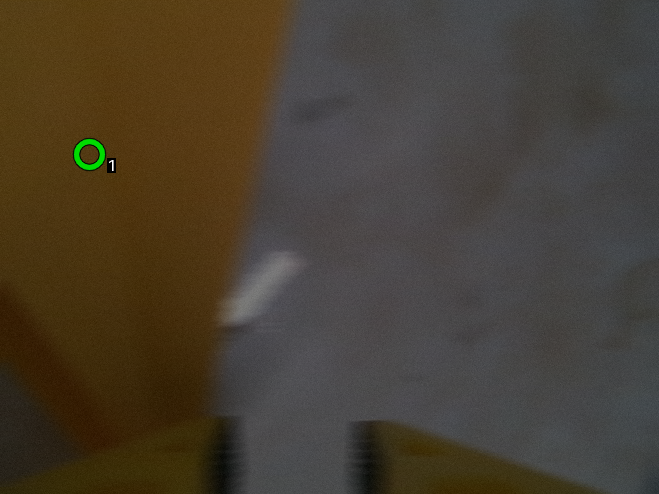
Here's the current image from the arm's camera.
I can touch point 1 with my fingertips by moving 34 mm left, 45 mm up and 18 mm forward.
